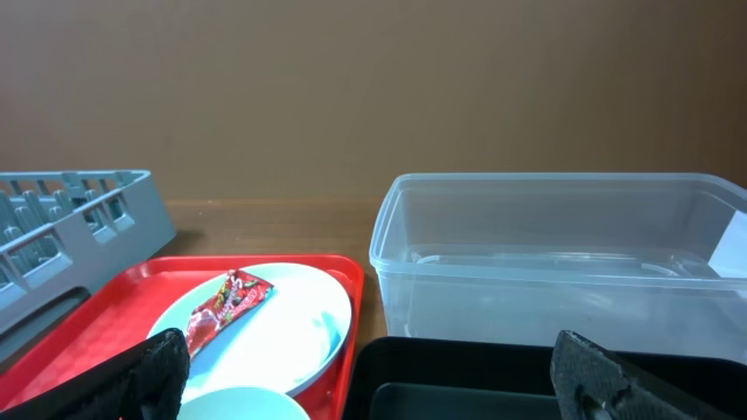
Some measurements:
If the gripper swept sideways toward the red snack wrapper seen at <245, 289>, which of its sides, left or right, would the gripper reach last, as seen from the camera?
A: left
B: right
A
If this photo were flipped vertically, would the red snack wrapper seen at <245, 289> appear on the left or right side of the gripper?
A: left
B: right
A
